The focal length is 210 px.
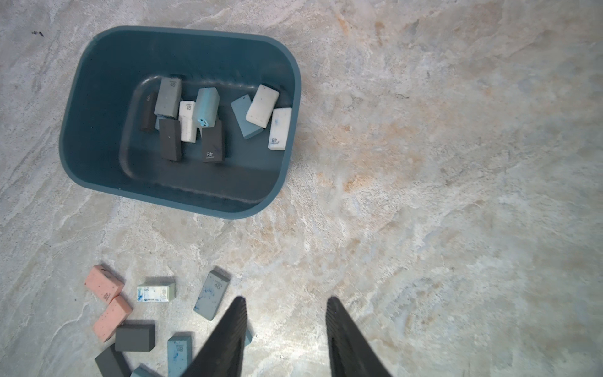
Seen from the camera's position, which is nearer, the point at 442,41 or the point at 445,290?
the point at 445,290

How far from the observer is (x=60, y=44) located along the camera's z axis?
31.8 centimetres

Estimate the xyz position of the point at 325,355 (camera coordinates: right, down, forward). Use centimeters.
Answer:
(4.0, 16.6, 22.6)

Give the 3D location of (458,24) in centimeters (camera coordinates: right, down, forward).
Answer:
(19.5, -17.5, 24.1)

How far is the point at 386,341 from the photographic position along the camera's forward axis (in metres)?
0.219

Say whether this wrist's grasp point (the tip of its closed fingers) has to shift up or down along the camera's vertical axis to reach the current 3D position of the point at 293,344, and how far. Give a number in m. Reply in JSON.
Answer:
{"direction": "down", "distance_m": 0.108}

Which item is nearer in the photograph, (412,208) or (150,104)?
(412,208)

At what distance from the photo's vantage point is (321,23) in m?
0.263

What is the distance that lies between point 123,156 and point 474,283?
0.426 m

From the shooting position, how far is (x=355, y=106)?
247 mm

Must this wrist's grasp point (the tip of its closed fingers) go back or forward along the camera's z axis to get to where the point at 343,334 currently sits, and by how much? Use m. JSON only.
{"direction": "back", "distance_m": 0.025}

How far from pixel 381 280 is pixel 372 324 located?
0.043m

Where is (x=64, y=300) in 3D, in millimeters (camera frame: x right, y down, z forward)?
(-289, 136, 274)

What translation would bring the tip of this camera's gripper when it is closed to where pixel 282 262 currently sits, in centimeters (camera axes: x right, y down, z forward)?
(-0.7, 2.8, 14.6)

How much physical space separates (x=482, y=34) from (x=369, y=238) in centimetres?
24.9

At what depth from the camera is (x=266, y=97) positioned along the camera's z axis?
245mm

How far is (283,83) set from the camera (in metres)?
0.241

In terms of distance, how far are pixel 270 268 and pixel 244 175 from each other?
0.349 ft

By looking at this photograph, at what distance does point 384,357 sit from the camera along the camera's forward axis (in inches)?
8.58

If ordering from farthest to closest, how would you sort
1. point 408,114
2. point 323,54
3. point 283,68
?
point 323,54 > point 408,114 > point 283,68

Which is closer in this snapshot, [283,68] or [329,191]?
[283,68]

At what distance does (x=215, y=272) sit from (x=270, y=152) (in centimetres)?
14.6

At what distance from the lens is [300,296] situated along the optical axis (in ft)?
0.771

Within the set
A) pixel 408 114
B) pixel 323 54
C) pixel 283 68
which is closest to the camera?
pixel 283 68

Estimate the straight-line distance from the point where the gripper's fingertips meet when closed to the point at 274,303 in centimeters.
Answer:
16.0

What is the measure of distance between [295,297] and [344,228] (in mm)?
90

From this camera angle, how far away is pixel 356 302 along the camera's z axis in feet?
0.743
